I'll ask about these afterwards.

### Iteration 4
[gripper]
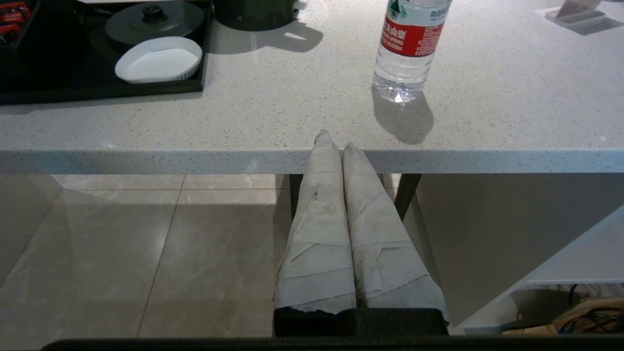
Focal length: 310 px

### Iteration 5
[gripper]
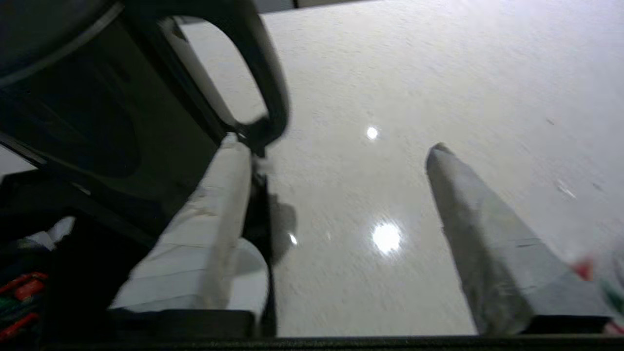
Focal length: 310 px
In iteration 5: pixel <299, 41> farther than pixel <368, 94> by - 2.5 in
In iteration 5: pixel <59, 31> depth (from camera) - 5.0 in
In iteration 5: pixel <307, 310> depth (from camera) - 10.8 in
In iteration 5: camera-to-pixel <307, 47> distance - 17.3 in
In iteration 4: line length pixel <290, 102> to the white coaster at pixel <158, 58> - 6.5 in
